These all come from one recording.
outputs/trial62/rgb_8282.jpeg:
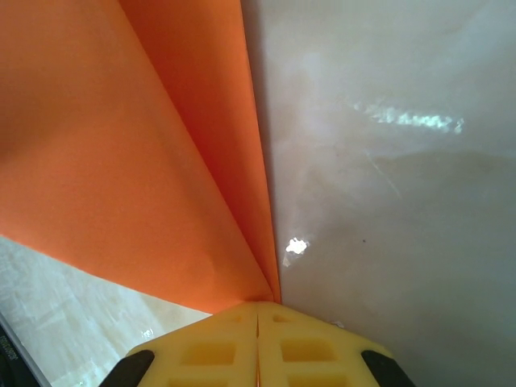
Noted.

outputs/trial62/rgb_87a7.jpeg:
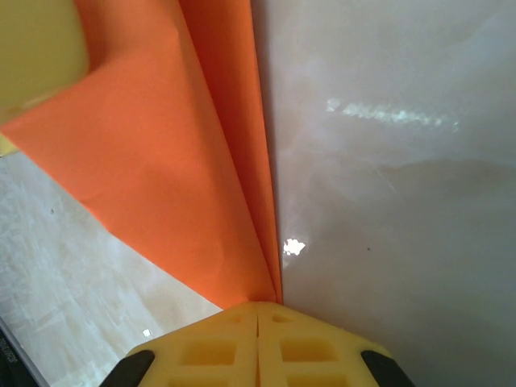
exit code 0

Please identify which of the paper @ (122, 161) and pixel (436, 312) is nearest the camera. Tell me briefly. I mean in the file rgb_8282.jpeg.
Pixel (436, 312), by the look of it.
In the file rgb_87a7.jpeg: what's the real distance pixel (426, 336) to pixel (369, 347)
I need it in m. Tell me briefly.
Looks like 0.013 meters.
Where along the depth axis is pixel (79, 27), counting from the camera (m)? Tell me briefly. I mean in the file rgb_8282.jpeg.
About 0.080 meters.
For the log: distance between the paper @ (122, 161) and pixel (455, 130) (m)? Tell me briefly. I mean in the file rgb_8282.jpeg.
Roughly 0.082 meters.
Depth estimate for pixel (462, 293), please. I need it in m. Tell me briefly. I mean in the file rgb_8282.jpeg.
Looks like 0.061 meters.
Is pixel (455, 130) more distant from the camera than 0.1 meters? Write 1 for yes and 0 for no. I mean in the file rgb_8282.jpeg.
0
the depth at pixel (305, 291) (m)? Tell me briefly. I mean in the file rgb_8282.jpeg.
Approximately 0.083 meters.
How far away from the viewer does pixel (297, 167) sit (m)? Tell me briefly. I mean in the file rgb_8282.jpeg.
Estimated at 0.078 meters.
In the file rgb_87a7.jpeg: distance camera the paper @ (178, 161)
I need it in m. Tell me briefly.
About 0.085 meters from the camera.
